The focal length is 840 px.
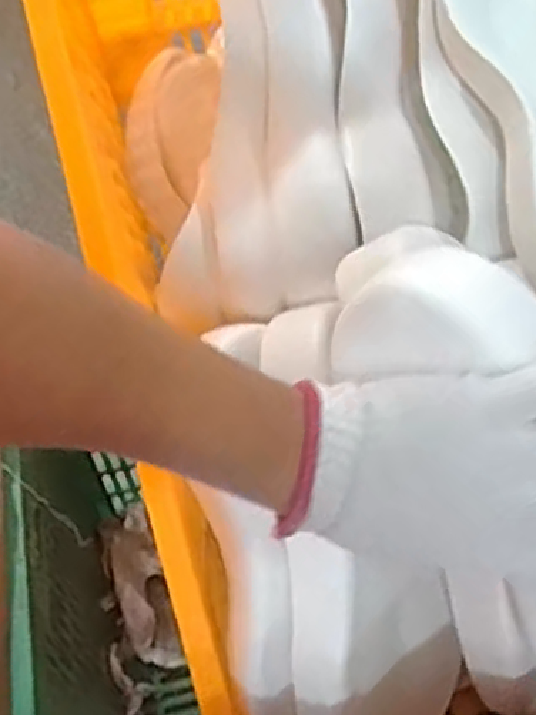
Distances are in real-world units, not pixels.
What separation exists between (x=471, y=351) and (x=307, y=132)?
242 mm

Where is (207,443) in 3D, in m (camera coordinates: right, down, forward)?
(-0.025, 0.036, 0.348)

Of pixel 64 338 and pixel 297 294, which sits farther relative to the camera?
pixel 297 294

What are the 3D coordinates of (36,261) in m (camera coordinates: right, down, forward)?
(-0.079, -0.033, 0.294)

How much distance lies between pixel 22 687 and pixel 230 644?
24.0 centimetres

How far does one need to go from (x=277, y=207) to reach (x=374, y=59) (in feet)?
0.387

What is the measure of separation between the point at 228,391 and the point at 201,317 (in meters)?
0.247

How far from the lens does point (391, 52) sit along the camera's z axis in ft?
1.839

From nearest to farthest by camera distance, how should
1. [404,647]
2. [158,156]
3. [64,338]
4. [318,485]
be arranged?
[64,338]
[318,485]
[404,647]
[158,156]

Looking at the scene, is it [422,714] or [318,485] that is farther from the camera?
[422,714]

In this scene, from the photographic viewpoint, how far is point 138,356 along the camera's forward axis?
321mm

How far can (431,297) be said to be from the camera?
405 mm

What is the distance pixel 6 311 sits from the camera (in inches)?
11.37

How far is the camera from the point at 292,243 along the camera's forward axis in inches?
22.31

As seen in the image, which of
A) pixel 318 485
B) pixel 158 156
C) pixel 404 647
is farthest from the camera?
pixel 158 156

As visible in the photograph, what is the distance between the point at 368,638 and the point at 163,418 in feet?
0.801

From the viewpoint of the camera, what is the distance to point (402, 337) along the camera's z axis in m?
0.400

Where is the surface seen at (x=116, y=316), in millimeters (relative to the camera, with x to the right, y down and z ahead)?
(-56, -15, 313)

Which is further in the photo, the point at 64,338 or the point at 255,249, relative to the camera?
the point at 255,249

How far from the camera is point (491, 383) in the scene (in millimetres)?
372

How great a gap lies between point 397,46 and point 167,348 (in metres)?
0.335

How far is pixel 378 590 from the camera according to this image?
0.489 metres

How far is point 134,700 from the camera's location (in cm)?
104.5
